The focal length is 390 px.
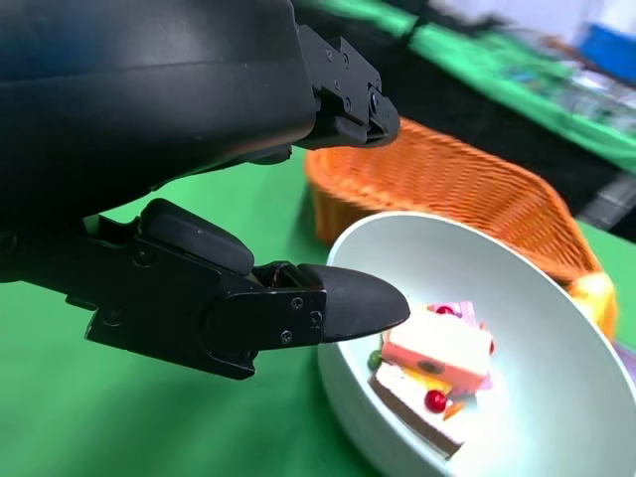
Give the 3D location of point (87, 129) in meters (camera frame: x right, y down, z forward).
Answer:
(-0.040, -0.019, 0.065)

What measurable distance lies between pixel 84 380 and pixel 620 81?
3.697 ft

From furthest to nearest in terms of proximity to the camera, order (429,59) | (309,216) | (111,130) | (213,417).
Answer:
(429,59) > (309,216) > (213,417) > (111,130)

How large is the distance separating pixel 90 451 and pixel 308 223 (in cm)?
25.7

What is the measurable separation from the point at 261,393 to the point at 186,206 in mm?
186

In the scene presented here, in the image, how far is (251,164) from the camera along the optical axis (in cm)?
43.5

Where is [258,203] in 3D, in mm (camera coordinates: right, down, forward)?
(-66, -36, 391)

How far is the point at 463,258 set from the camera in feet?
1.019

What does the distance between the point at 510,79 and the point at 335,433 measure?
0.925m

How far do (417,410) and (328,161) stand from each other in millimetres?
259

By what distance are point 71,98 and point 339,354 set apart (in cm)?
16.2

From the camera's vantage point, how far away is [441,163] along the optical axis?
0.462 m

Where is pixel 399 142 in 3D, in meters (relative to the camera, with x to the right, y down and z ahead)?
(0.087, -0.113, 0.454)

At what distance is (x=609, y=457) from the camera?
0.690 ft

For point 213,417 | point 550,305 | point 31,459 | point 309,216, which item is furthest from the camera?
point 309,216

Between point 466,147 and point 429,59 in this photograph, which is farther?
point 429,59

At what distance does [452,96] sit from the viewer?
857mm

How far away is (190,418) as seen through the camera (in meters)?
0.226

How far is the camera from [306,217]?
40.3 centimetres

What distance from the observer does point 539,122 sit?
852mm

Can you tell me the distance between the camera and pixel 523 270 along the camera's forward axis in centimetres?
29.5

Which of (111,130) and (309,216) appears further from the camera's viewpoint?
(309,216)

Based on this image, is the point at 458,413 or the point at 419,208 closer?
the point at 458,413
